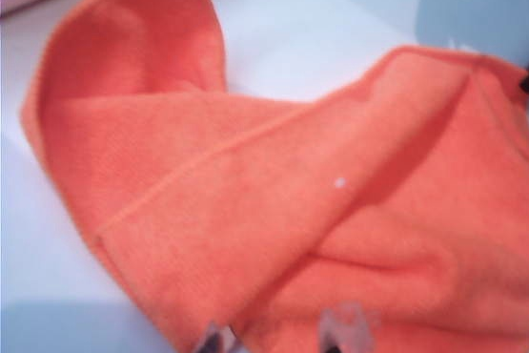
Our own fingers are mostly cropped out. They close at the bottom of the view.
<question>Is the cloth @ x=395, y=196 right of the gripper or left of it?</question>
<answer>Right.</answer>
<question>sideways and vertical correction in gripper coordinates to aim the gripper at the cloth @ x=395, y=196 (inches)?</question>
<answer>Right: 2.0 in, down: 1.6 in.</answer>
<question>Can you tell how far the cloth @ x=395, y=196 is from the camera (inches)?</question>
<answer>9.0 in.</answer>
